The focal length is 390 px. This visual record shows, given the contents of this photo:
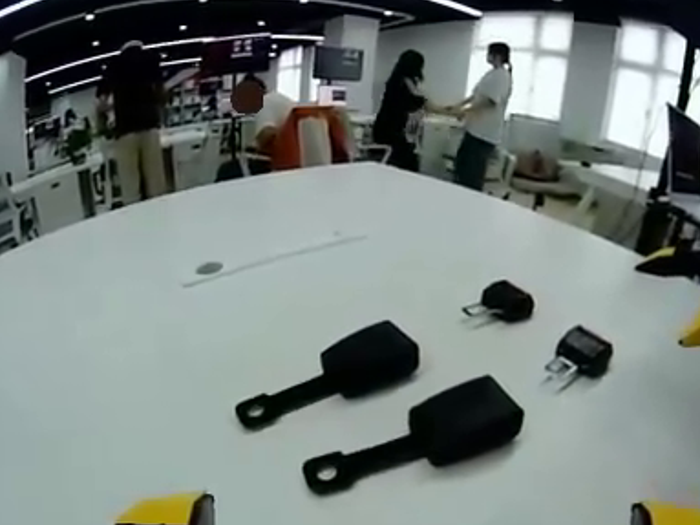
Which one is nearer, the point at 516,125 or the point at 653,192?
the point at 653,192

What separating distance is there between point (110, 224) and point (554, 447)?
0.968 meters

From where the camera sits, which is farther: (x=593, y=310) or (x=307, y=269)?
(x=307, y=269)

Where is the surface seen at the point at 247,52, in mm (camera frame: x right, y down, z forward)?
(-1008, -1960, 3155)

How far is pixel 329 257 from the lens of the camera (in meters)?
0.567

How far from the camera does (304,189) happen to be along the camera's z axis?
3.223ft

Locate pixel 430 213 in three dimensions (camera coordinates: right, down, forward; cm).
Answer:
(16.2, -10.3, 78.2)

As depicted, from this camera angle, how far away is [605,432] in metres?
0.240

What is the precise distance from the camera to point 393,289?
0.470m

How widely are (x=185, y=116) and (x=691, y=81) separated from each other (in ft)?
14.139

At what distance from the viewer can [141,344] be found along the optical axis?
14.56 inches

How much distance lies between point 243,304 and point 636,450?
16.76 inches

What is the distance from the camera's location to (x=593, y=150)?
3486 mm

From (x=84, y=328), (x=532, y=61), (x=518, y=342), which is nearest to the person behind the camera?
(x=518, y=342)

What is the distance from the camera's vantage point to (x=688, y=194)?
2.318 feet

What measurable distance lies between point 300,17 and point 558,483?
296.57 inches

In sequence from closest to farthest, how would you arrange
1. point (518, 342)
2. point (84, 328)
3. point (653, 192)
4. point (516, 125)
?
point (518, 342), point (84, 328), point (653, 192), point (516, 125)

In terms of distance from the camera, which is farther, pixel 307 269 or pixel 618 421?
pixel 307 269

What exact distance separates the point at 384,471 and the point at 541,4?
562.8 centimetres

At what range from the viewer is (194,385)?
1.027 ft

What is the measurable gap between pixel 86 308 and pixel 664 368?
2.367ft

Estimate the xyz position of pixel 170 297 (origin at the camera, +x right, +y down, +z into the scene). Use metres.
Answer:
(-0.233, 0.036, 0.464)

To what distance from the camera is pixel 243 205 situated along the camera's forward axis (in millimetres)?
854
